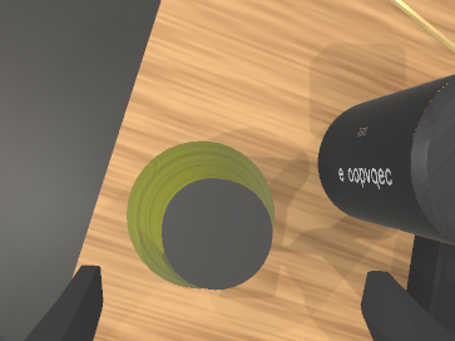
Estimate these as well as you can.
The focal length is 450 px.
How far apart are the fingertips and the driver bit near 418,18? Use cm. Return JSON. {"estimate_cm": 23.5}
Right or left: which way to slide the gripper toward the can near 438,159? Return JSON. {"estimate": "right"}
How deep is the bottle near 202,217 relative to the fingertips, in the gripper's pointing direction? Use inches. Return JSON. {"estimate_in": 0.2}
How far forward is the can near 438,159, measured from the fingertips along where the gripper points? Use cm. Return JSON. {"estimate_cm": 5.8}
